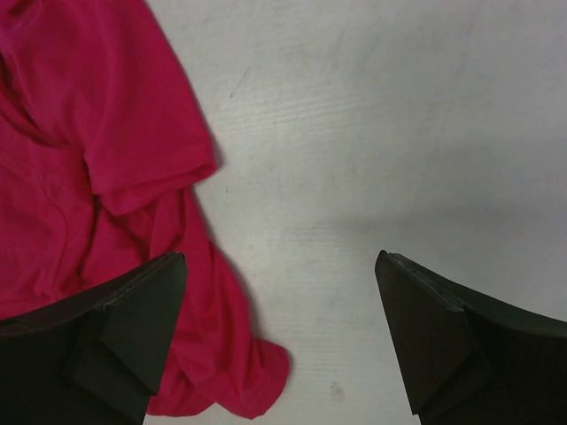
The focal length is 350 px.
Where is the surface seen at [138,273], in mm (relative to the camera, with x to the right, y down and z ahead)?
(-46, 20, 112)

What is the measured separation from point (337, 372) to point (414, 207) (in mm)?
139

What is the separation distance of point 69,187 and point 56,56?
98mm

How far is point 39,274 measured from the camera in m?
0.280

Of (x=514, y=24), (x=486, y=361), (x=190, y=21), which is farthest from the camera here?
(x=190, y=21)

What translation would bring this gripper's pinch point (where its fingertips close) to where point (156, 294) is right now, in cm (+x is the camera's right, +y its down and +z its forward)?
(-3.8, 0.8, -3.5)

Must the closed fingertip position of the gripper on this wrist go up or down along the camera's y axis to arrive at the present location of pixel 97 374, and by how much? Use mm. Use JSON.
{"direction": "down", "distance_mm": 19}

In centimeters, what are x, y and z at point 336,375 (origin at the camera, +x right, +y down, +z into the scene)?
(4.2, 12.7, 26.7)

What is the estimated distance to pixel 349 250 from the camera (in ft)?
0.814

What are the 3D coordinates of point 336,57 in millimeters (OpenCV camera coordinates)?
(36, -101, 228)

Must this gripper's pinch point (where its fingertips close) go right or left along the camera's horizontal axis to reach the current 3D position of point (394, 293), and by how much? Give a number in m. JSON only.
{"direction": "right", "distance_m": 0.044}

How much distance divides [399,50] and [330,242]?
134 millimetres

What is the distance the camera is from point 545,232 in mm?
216

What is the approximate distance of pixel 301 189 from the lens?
24.9 centimetres

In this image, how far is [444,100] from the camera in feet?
0.712

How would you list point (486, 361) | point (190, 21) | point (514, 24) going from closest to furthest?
point (486, 361)
point (514, 24)
point (190, 21)

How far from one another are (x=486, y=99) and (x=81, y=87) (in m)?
0.277

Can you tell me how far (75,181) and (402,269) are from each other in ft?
0.794

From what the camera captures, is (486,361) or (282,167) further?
(282,167)

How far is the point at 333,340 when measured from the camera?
0.263m

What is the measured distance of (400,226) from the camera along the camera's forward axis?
237 millimetres

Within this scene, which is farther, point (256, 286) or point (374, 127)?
point (256, 286)

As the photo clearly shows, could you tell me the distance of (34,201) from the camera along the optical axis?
0.273m

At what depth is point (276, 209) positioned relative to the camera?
0.839 ft

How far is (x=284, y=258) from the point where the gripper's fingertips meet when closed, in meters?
0.113

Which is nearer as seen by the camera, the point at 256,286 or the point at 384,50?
the point at 384,50

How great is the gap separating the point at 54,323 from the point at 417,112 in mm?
220
